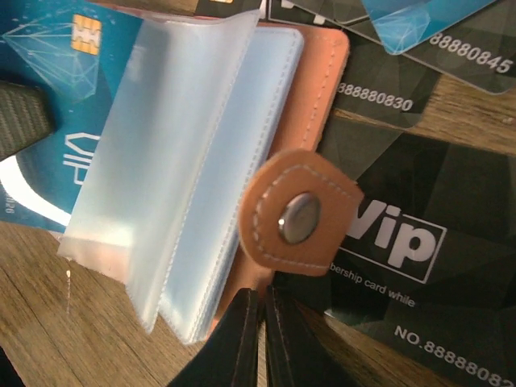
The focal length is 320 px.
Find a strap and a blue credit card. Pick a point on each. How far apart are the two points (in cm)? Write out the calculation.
Strap: at (300, 203), depth ≈ 6.5 cm
Blue credit card: at (404, 23), depth ≈ 7.6 cm
Gap in the image plane ≈ 5.1 cm
Depth gap = 7.6 − 6.5 = 1.1 cm
Total distance = √(gap in the image plane² + depth gap²) = √(5.1² + 1.1²) = 5.2 cm
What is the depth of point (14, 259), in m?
0.185
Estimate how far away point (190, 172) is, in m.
0.099
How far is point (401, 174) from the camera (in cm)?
7.9
